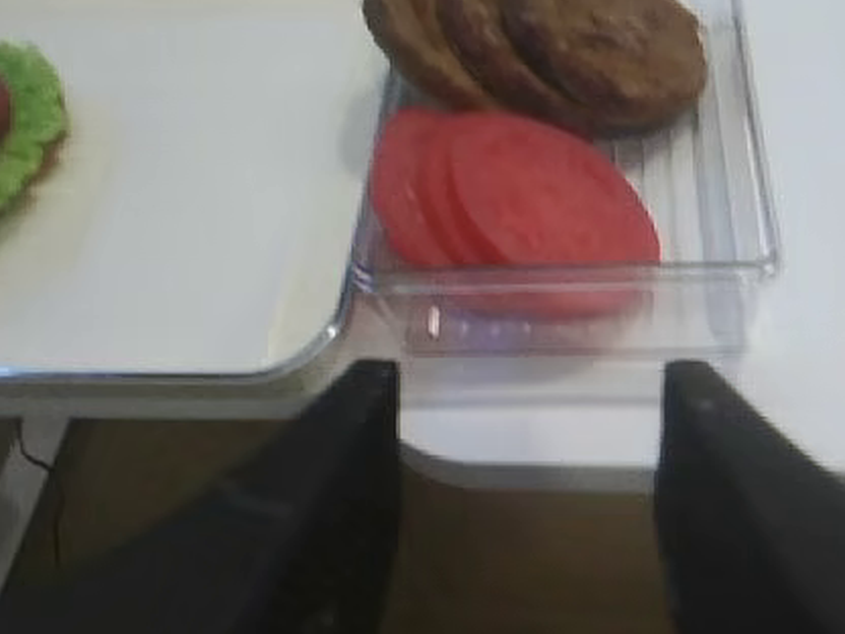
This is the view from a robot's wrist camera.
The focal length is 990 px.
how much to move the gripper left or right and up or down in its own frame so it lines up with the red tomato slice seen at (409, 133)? 4.1 cm left / 2.7 cm down.
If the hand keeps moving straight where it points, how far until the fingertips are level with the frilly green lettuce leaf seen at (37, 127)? 29.0 cm.
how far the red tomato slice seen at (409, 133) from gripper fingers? 23.1 cm.
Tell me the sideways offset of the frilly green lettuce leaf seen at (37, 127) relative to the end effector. 20.0 cm left.
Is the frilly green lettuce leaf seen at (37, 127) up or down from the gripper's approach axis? Down.
